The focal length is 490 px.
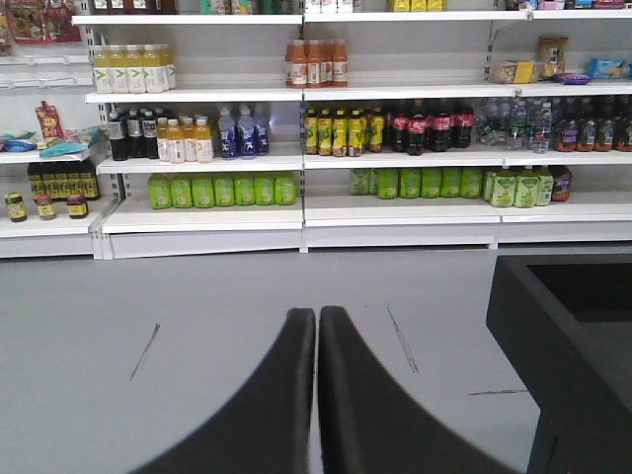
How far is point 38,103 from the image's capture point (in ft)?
7.543

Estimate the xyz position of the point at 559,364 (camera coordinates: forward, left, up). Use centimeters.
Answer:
(47.0, -23.4, -13.6)

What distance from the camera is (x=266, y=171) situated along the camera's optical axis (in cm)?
230.5

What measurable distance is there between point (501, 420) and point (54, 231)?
188.2 cm

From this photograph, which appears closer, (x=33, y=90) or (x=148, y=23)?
(x=148, y=23)

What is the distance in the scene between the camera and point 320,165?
2.155 m

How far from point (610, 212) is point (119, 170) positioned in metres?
2.200

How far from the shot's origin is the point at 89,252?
86.61 inches

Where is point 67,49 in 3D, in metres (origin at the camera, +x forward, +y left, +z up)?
(2.200, 1.095, 0.767)

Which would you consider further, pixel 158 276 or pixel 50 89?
pixel 50 89

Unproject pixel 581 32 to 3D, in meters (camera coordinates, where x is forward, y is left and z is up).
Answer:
(2.280, -1.235, 0.879)

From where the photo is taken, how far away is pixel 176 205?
2326 mm

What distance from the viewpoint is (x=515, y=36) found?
227.8 cm

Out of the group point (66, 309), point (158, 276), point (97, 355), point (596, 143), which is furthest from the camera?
point (596, 143)

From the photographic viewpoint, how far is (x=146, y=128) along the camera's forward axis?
2152 mm

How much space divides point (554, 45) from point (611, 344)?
205.3 cm

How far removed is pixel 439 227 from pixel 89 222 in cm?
157.7

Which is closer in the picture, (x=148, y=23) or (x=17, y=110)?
(x=148, y=23)

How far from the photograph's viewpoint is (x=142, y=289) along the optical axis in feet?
6.450

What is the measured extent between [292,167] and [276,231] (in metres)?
0.297

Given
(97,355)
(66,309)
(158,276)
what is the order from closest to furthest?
(97,355) → (66,309) → (158,276)

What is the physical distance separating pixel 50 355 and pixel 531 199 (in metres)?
2.045

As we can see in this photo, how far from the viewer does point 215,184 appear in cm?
229.5
